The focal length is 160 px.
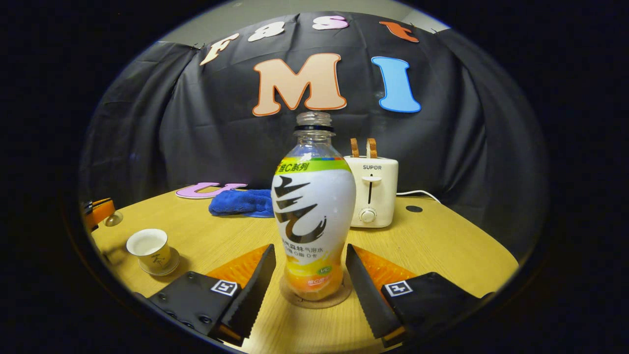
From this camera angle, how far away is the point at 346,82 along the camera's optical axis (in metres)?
0.502

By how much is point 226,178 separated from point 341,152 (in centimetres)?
60.8

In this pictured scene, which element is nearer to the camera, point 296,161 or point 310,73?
point 296,161

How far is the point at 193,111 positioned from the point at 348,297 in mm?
1136

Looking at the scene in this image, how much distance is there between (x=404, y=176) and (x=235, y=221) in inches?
24.31

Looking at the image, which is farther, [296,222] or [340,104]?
[340,104]

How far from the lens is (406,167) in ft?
1.808

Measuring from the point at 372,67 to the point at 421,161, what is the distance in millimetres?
493

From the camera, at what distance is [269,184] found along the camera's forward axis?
2.342 ft

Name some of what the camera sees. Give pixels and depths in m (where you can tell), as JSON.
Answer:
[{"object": "uncapped water bottle", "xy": [314, 212]}, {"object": "white toaster", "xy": [372, 192], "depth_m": 0.324}, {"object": "round coaster", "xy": [295, 299], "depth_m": 0.137}, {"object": "teacup", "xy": [151, 248]}]

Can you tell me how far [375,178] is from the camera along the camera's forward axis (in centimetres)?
31.1

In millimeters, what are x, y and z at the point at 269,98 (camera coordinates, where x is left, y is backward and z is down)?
(191, -550, -390)

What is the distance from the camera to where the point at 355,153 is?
40.2cm

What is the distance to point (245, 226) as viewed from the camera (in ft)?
1.118

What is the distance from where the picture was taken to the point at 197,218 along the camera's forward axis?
349mm

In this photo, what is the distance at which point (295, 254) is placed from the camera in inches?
4.46

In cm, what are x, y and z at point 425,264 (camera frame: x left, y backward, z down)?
(-18.5, -17.9, 15.7)

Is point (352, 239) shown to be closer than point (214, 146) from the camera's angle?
Yes
